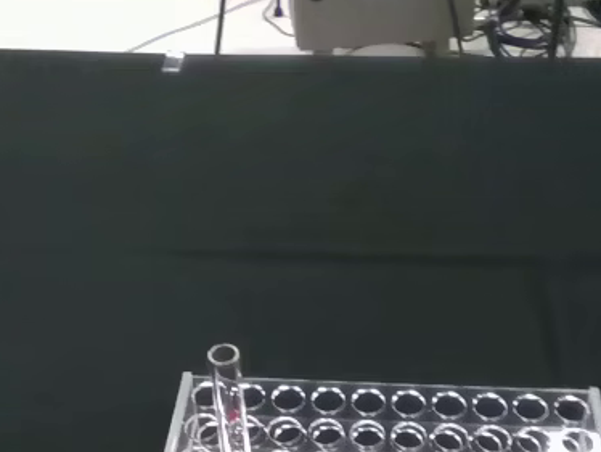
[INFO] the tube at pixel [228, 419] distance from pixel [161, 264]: 284 mm
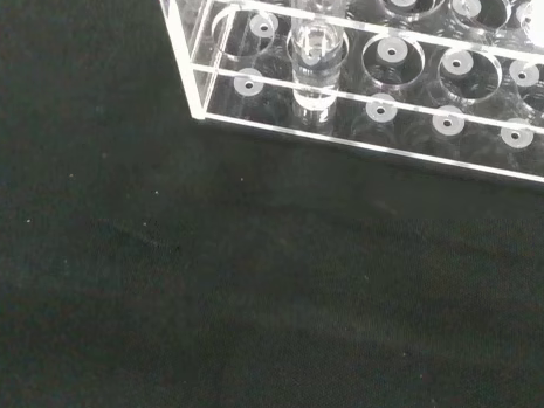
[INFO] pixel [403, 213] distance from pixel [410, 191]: 9 mm
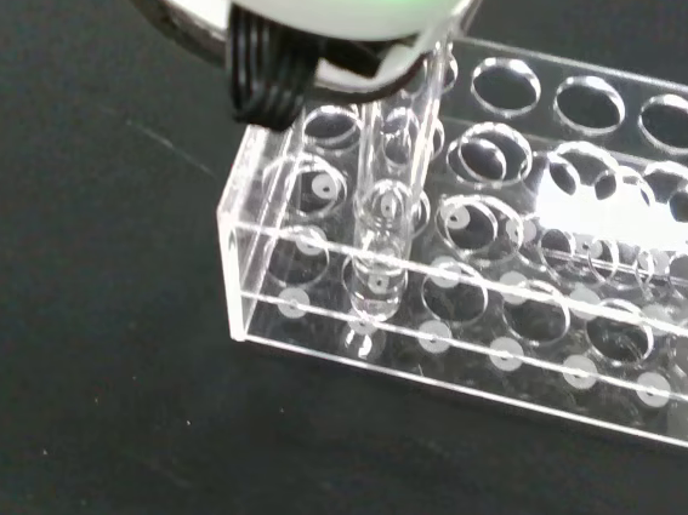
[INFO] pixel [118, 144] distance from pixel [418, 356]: 136 mm
